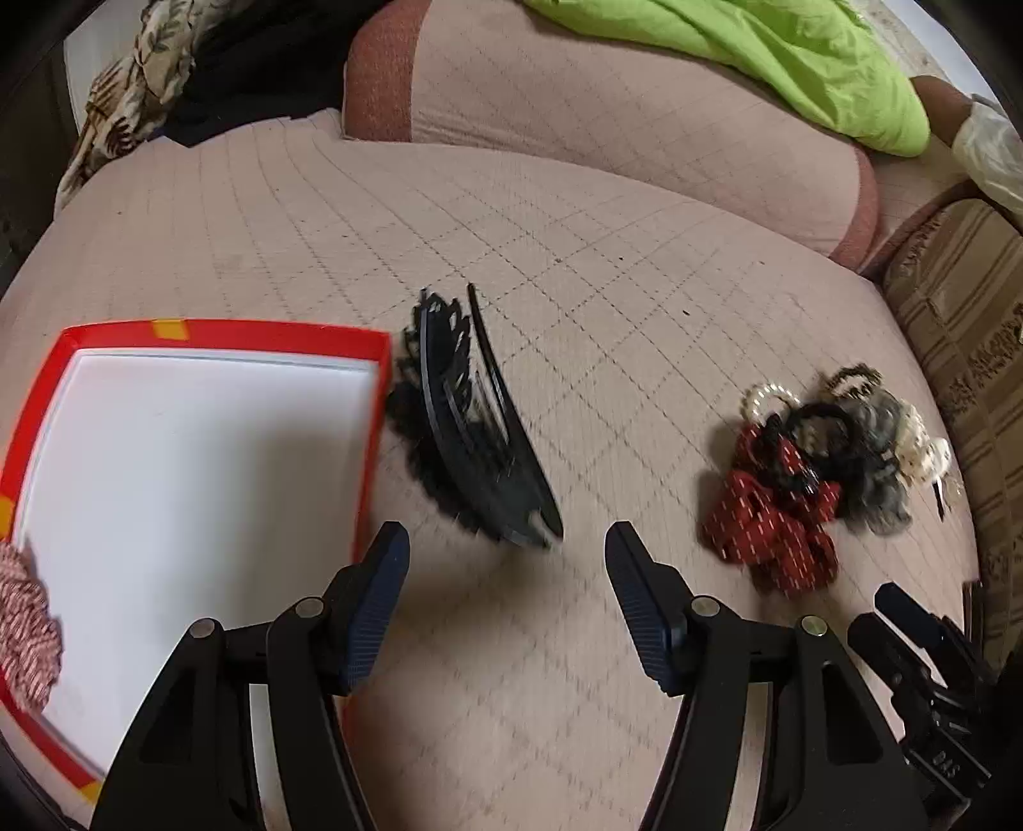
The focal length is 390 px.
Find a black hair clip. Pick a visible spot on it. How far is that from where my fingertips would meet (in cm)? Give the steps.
Where the fingertips would meet: pixel (508, 529), depth: about 13.1 cm
Black hair clip: pixel (474, 459), depth: about 14.6 cm
Ahead = object depth - fingertip depth = 14.6 - 13.1 = 1.5 cm
Right of the fingertips: about -1.3 cm
Down from the fingertips: about -2.3 cm
Total distance = sqrt(ahead^2 + right^2 + down^2) = sqrt(1.5^2 + (-1.3)^2 + (-2.3)^2) = 3.0 cm
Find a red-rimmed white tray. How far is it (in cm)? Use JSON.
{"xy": [190, 468], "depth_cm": 13.9}
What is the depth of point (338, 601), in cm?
7.3
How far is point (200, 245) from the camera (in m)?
0.215
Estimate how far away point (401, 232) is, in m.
0.243
